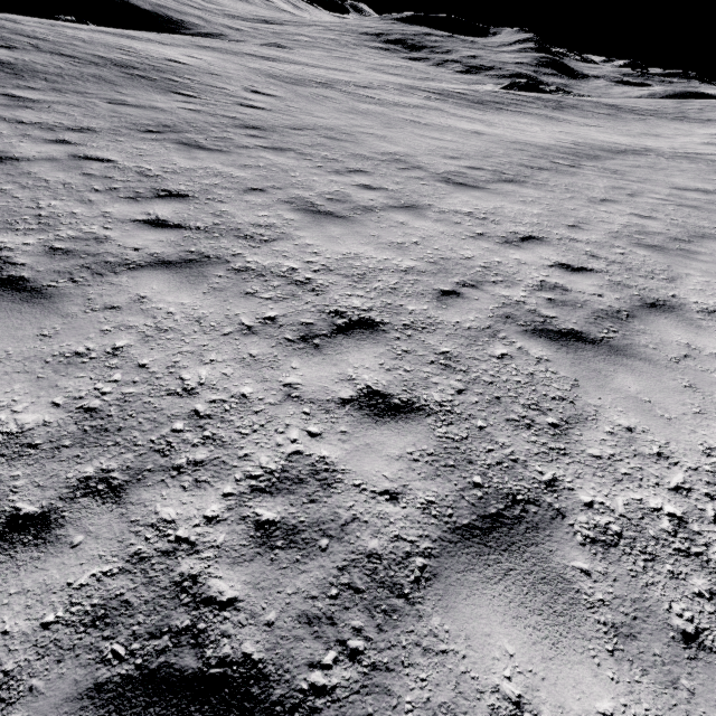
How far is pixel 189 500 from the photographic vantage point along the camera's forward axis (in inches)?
84.6

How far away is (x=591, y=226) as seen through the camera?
677 cm

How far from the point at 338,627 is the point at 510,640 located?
0.87 metres

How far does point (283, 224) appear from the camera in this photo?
538 cm

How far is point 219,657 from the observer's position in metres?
1.64

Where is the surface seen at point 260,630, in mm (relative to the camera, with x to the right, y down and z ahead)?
(-473, 1317, 1730)

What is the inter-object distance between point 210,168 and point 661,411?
7.72 metres

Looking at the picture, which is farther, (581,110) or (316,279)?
(581,110)

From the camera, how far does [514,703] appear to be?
1.62 meters

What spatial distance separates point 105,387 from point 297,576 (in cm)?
201

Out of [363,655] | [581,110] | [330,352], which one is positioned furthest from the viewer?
[581,110]

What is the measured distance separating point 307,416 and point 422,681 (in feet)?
5.41

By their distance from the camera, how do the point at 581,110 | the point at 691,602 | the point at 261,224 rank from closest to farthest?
the point at 691,602 < the point at 261,224 < the point at 581,110

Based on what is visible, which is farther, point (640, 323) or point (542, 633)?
point (640, 323)

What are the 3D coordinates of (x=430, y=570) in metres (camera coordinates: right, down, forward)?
(0.41, 1.19, 2.02)

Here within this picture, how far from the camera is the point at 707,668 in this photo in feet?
5.79

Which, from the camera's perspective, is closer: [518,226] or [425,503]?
[425,503]

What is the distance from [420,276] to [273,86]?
1670cm

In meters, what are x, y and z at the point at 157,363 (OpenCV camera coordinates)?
(-1.66, 0.04, 2.96)

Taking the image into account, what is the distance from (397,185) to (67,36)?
19569 millimetres

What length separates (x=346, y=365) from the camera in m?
3.19

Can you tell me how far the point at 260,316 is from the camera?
11.8 feet

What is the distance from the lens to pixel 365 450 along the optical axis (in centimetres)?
256
